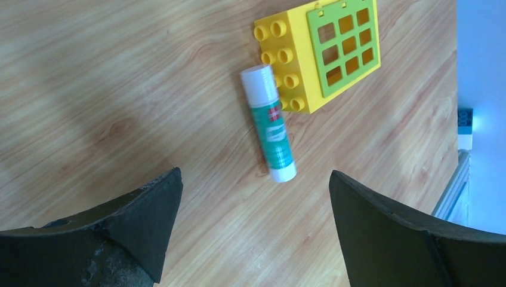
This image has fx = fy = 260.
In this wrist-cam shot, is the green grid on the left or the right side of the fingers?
right
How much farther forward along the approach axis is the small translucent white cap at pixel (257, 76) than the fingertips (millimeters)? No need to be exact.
51 mm
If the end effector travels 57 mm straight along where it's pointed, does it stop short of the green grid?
yes
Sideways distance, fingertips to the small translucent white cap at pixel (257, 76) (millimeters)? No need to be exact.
right: 1 mm
